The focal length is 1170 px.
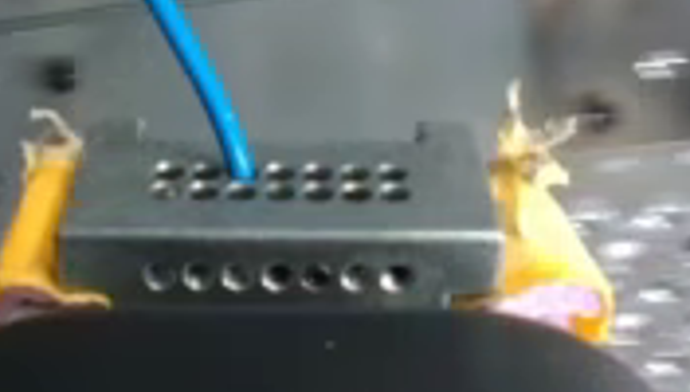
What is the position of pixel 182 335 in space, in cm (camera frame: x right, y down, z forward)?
(-1.2, 1.0, 8.5)

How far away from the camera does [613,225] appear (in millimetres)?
309

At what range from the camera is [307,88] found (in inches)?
12.15

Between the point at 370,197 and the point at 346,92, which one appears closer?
the point at 370,197

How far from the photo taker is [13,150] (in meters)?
0.33

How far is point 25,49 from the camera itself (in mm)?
316

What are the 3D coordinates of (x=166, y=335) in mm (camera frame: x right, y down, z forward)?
(-13, 10, 85)

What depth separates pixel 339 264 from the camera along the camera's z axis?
0.12m

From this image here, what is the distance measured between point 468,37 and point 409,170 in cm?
18.1

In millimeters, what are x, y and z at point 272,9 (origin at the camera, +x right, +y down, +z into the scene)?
(-19, -49, 303)

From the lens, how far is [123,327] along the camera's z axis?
0.09 metres

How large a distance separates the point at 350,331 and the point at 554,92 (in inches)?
8.72

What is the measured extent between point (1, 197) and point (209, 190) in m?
0.23

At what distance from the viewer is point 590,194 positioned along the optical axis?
307mm

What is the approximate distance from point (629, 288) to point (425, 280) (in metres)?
0.21

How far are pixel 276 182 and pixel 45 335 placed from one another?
0.04 meters

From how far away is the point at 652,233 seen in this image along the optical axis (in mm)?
308

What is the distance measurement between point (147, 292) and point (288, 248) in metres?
0.01

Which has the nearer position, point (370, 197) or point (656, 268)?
point (370, 197)

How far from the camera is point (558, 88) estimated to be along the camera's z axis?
0.976ft
